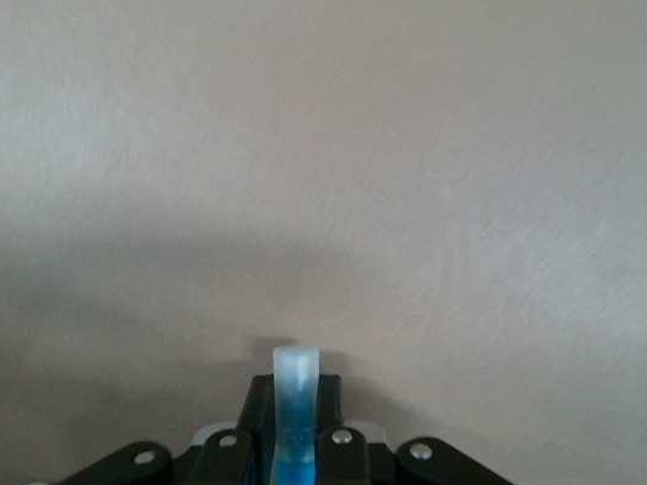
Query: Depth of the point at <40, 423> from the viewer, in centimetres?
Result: 17.6
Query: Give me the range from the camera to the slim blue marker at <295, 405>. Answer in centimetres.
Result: 14.4
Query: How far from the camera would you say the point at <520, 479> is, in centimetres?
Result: 16.5
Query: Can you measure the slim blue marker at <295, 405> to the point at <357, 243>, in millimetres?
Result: 61
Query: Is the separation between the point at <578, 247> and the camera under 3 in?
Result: no
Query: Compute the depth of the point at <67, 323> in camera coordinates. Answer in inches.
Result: 7.0
